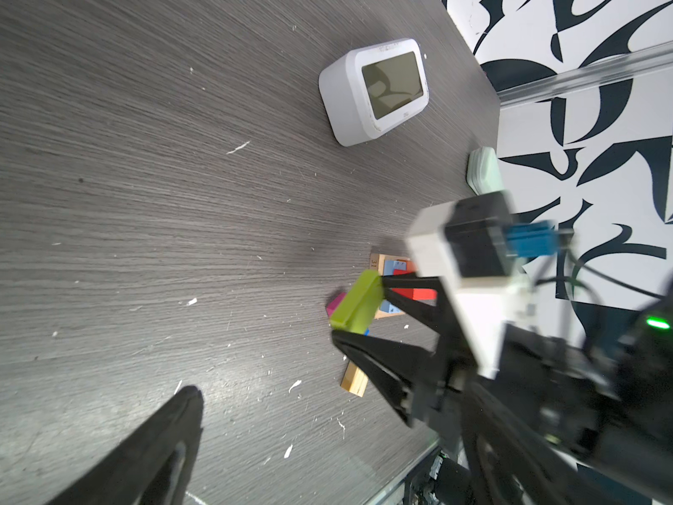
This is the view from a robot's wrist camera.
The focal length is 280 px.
* **the lime green block at (353, 316) z distance from camera (centimetres):** 21.6
* **the lime green block at (353, 316) est. width (centimetres):** 2.8
